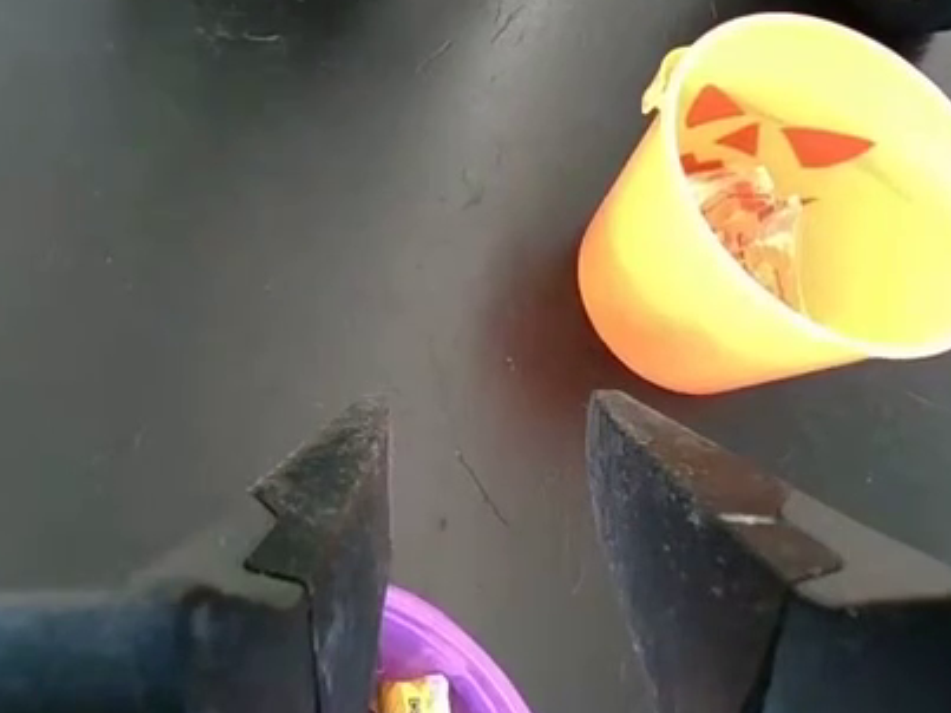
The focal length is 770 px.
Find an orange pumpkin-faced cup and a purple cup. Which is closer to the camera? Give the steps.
Orange pumpkin-faced cup: at (784, 97), depth: about 33.7 cm
Purple cup: at (428, 645), depth: about 20.2 cm
Compare the depths: 20.2 < 33.7
Answer: purple cup
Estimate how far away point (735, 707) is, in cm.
6.9
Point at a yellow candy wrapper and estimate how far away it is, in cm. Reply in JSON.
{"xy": [411, 700], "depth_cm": 21.3}
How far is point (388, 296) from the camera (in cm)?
34.6
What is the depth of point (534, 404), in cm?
34.4
